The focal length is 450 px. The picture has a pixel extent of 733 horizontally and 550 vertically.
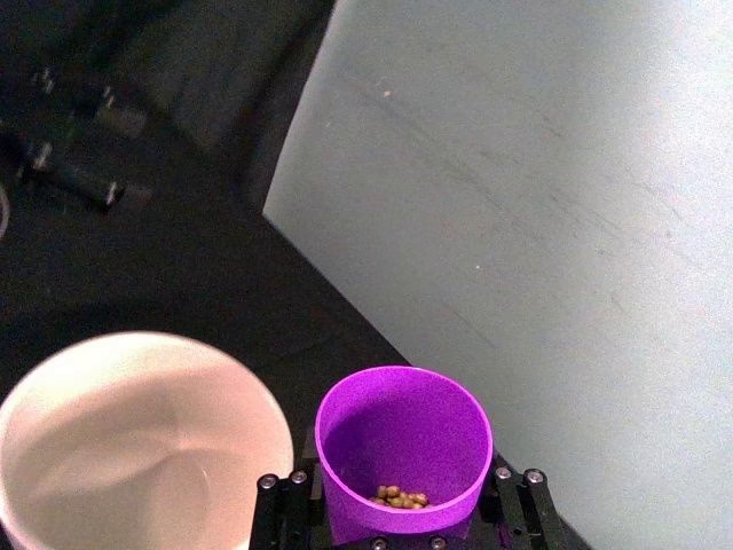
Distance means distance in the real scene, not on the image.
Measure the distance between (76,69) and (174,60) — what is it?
16.1 cm

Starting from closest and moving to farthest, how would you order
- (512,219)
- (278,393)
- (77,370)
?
(77,370) → (278,393) → (512,219)

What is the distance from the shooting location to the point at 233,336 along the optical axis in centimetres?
40.3

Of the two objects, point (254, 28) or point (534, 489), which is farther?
point (254, 28)

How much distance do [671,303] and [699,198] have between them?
5.50 inches

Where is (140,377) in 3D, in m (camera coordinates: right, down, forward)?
(-0.132, 0.060, 0.262)

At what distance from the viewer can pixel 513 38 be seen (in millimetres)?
673

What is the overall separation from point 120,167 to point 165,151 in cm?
9.5

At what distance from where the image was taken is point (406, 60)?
0.774m

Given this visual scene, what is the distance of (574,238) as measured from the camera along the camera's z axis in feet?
2.167

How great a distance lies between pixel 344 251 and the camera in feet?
2.948

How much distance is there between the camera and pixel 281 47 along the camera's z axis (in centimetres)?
78.8

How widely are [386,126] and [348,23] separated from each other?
0.210 metres

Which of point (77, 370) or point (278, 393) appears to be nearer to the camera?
point (77, 370)

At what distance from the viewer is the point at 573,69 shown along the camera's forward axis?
0.634 metres

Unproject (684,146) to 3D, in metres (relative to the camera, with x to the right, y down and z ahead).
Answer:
(0.410, -0.167, 0.575)

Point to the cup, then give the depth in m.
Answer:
(396, 429), 0.164 m

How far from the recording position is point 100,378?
0.243 metres

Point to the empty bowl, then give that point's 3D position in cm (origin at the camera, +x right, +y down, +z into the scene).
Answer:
[235,385], at (-8.0, 6.8, 27.7)
